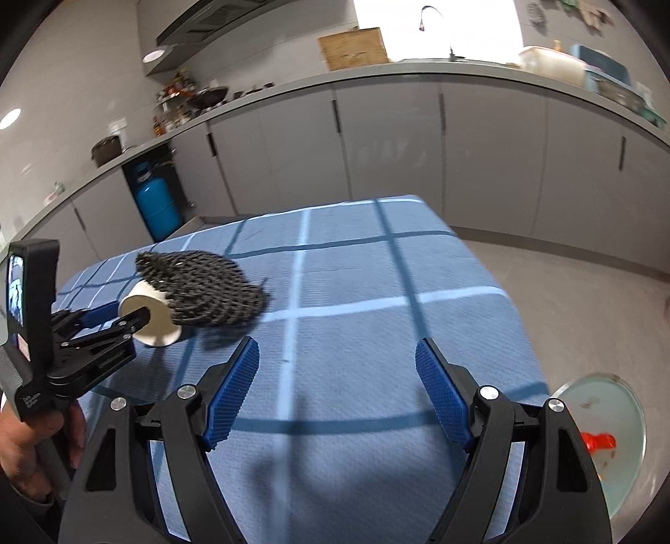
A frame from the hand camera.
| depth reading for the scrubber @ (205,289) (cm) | 20.6 |
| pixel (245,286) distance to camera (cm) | 24.0 |
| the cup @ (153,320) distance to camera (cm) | 20.1 |
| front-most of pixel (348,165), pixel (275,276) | pixel (275,276) |
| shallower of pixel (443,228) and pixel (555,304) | pixel (443,228) |
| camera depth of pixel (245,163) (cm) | 127.9 |
